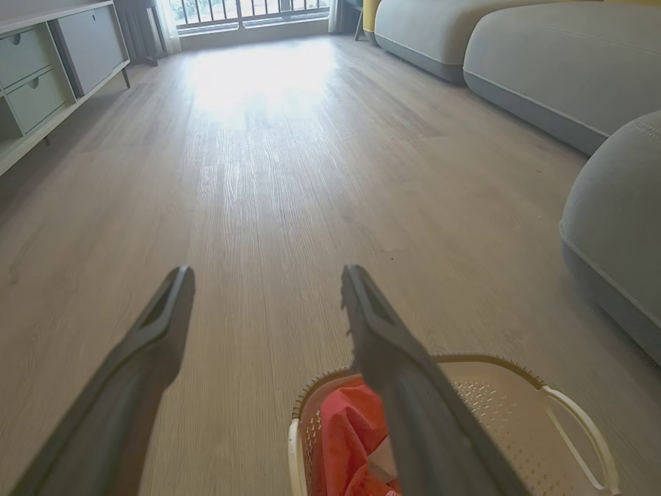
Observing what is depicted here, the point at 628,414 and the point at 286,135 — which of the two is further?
the point at 286,135

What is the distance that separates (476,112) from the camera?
5.105ft

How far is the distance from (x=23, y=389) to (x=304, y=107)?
1.52 m

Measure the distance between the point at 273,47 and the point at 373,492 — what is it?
3.26m

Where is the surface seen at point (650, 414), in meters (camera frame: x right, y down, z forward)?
(0.463, 0.242, 0.588)

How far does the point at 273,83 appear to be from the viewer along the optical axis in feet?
6.89

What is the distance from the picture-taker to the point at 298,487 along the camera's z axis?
36.0cm

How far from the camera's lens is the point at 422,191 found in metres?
1.10

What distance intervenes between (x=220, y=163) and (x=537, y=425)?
46.52 inches

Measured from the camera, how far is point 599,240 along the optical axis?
25.17 inches

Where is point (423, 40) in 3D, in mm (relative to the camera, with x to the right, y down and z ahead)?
(472, -1071, 1913)

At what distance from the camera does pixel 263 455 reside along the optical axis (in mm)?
536

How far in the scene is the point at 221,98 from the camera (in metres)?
1.92

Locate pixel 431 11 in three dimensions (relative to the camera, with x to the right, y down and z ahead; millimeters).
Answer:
(502, -1184, 1850)

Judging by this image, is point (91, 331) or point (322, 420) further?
point (91, 331)

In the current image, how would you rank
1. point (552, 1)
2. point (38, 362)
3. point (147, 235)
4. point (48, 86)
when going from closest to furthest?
point (38, 362) → point (147, 235) → point (48, 86) → point (552, 1)

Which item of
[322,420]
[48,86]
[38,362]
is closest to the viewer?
[322,420]

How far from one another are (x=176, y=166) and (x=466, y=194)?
0.98m

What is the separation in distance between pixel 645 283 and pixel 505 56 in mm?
1132

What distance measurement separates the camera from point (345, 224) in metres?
0.98

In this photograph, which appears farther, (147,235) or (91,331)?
(147,235)

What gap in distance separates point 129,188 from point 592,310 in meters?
1.30

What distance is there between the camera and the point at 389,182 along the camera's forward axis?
1147 millimetres
